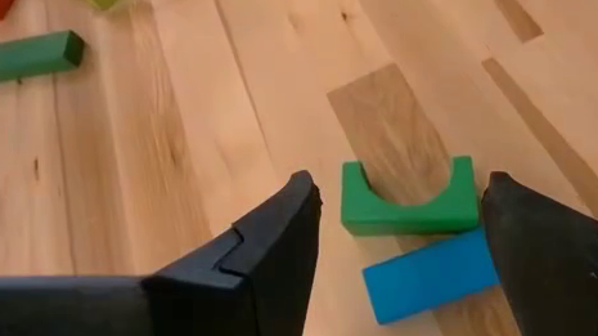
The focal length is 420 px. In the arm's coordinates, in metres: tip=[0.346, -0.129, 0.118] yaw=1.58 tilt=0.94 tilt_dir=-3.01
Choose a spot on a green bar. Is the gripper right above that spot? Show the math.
Green bar: at (41, 54)
Where the gripper would land: (419, 274)
Offset right in the image ≈ -0.240 m
Offset up in the image ≈ 0.147 m
Image right, in the arm's axes = (cos(yaw), sin(yaw)) = (cos(1.58), sin(1.58)) = (-0.009, 1.000)
Image up, in the arm's axes = (-sin(yaw), cos(yaw)) = (-1.000, -0.009)
Move = offset right * image right + offset up * image up = -0.240 * (-0.009, 1.000) + 0.147 * (-1.000, -0.009) = (-0.145, -0.241) m
Goal = tip + move = (0.346, -0.129) + (-0.145, -0.241) = (0.201, -0.370) m
Distance to move = sqrt((-0.145)^2 + (-0.241)^2) = 0.281 m
Lined up (within 0.02 m)? 0.281 >= 0.02, so no
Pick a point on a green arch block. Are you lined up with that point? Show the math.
Green arch block: at (373, 216)
Where the gripper would land: (419, 274)
Offset right in the image ≈ -0.017 m
Offset up in the image ≈ 0.021 m
Image right, in the arm's axes = (cos(yaw), sin(yaw)) = (cos(1.58), sin(1.58)) = (-0.009, 1.000)
Image up, in the arm's axes = (-sin(yaw), cos(yaw)) = (-1.000, -0.009)
Move = offset right * image right + offset up * image up = -0.017 * (-0.009, 1.000) + 0.021 * (-1.000, -0.009) = (-0.021, -0.017) m
Goal = tip + move = (0.346, -0.129) + (-0.021, -0.017) = (0.325, -0.146) m
Distance to move = sqrt((-0.021)^2 + (-0.017)^2) = 0.027 m
Lined up (within 0.02 m)? 0.027 >= 0.02, so no
